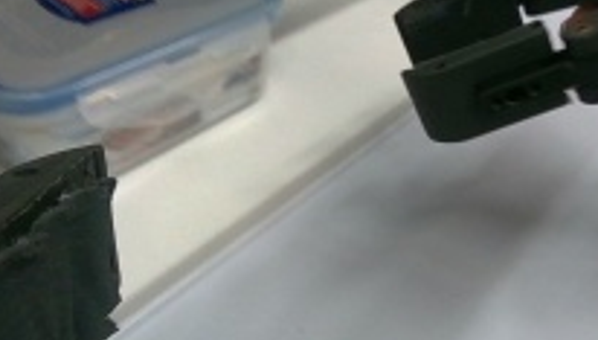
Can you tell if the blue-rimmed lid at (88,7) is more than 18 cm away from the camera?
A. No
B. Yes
B
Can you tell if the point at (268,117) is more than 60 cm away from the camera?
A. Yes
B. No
B
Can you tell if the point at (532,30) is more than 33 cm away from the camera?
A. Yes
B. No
B
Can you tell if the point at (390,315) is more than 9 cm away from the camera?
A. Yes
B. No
A
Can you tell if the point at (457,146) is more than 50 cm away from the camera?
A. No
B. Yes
A
